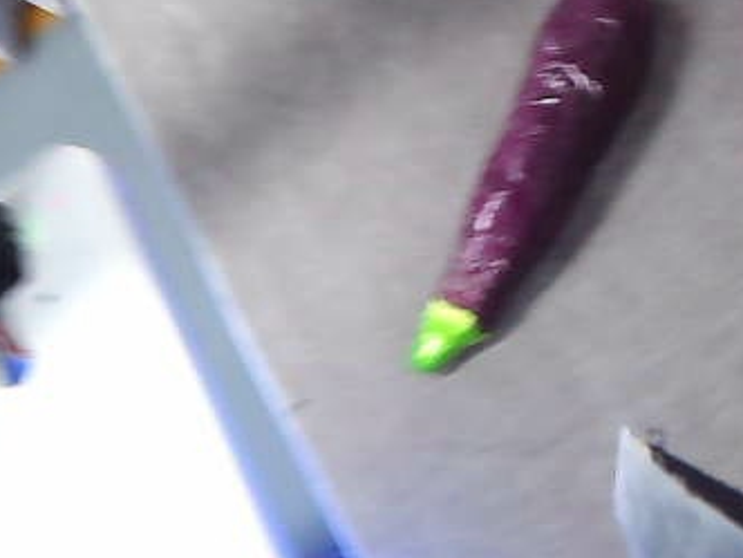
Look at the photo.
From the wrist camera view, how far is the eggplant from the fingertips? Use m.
0.271m.
